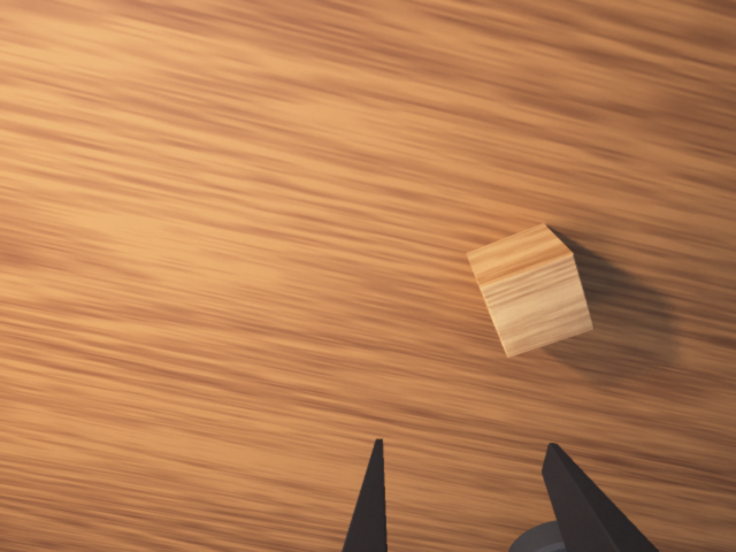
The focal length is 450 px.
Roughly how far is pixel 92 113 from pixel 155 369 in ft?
0.52

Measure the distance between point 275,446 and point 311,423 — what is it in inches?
1.37

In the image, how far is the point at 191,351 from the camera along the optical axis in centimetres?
29.1

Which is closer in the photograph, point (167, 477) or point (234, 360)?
point (234, 360)

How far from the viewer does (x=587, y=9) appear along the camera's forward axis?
0.20m

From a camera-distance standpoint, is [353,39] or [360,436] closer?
[353,39]

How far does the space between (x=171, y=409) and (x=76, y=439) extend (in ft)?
0.27

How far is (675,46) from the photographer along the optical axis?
209 millimetres

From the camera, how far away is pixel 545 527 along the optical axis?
0.34 meters

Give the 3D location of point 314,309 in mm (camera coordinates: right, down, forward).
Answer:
(-32, 21, 275)

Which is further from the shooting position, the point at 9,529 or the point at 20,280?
the point at 9,529

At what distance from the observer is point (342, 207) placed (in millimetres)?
247

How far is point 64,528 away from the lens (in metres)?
0.37

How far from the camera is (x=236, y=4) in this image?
0.21m

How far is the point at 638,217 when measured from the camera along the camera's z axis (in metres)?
0.24

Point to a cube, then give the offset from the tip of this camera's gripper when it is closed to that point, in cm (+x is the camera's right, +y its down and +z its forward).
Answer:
(531, 290), offset (4.8, -4.9, 7.4)

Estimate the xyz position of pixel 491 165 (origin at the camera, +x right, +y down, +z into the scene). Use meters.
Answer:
(0.064, -0.057, 0.234)

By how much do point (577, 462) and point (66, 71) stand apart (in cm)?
38.9
